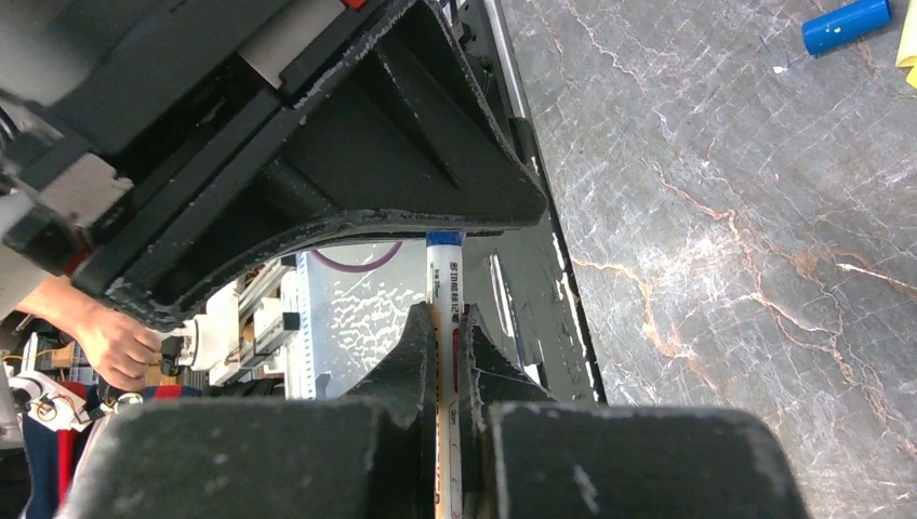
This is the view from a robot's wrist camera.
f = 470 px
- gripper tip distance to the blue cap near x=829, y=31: 23cm.
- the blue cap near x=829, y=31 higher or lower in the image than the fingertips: Higher.
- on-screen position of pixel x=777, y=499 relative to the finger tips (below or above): Below.
